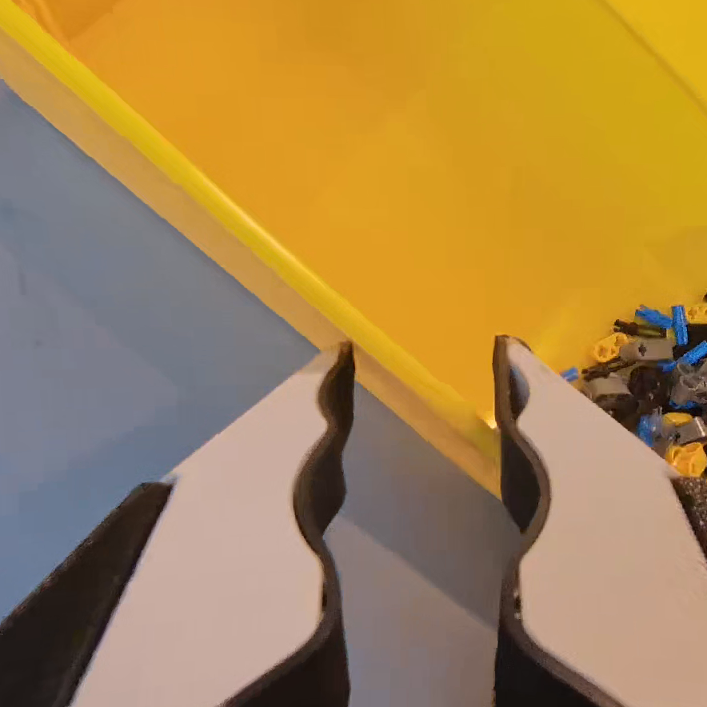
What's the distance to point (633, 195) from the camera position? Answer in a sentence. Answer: It's roughly 25.0 cm from the lens.
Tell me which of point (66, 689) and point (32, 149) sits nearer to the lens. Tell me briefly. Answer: Going with point (66, 689).
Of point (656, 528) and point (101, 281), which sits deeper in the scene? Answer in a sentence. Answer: Point (101, 281) is the more distant one.
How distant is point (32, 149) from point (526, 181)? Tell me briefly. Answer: Best guess: 16.5 cm.
